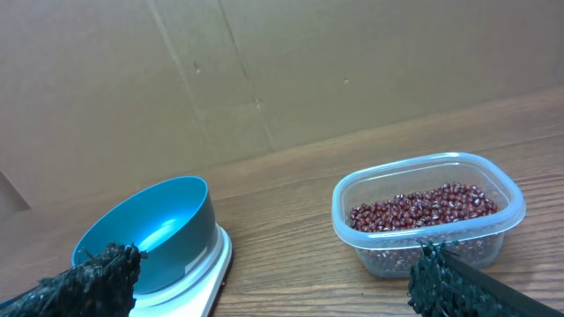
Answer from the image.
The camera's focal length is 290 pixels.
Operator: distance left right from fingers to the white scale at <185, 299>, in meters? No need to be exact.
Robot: 0.10 meters to the left
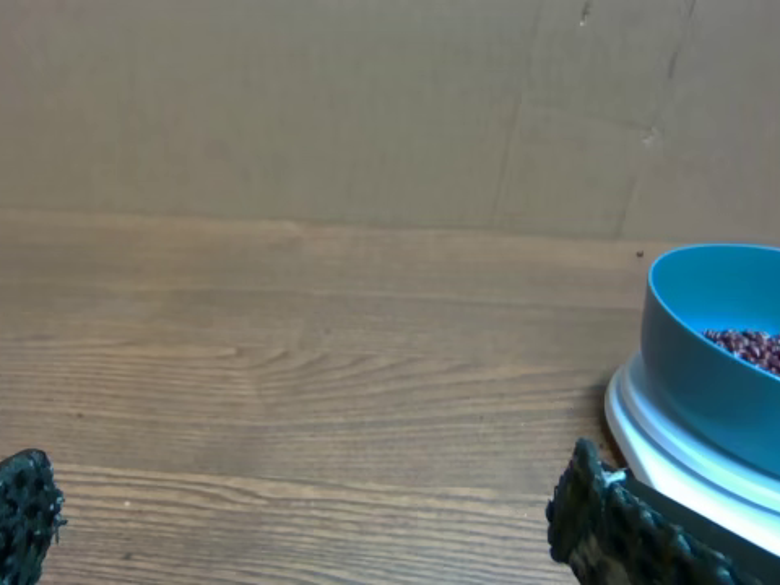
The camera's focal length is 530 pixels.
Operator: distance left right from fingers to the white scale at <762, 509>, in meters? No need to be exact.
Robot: 0.22 meters to the right
